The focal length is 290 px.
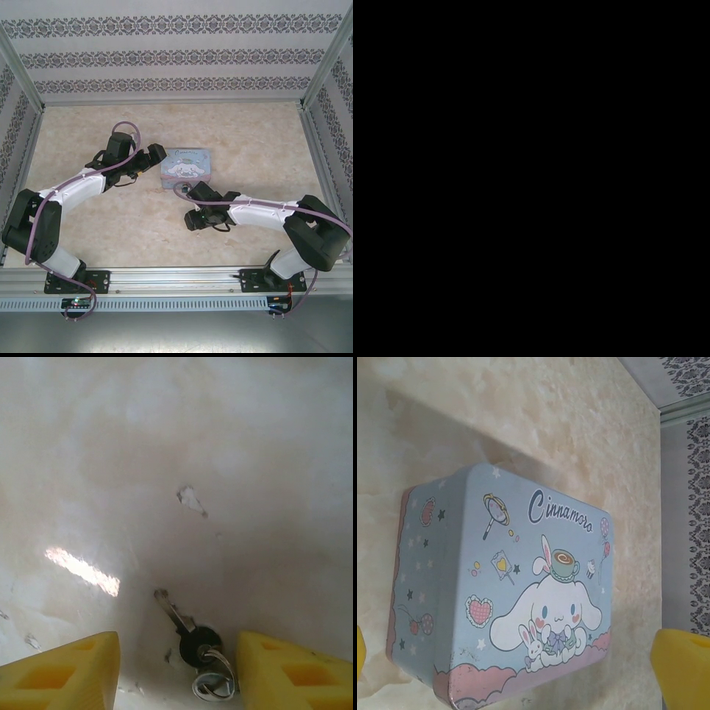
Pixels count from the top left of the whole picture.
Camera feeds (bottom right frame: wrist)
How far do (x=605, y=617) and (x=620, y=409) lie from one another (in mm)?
378

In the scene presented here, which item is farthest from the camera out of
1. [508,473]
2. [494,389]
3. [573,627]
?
[494,389]

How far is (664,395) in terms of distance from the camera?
26.64 inches

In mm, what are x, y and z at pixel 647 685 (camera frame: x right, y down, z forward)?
(207, 278, 544)

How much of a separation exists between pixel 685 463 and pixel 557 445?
49.0cm

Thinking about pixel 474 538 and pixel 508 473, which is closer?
pixel 474 538

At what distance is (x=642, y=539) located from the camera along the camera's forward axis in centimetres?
55.2

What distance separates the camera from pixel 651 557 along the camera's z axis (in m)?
0.589

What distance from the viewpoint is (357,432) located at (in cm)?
17.1

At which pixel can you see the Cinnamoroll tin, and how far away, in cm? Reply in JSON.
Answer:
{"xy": [503, 577], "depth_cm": 16.1}

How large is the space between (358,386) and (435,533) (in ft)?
0.361

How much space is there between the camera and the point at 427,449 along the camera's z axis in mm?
210

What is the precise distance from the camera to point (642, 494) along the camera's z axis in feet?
1.843

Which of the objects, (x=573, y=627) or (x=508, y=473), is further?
(x=573, y=627)

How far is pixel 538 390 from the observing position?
322 mm

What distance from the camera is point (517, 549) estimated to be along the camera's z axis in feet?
0.559

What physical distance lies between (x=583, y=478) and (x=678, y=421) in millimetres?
474

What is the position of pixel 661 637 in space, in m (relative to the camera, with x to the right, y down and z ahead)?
(0.040, 0.032, 0.093)
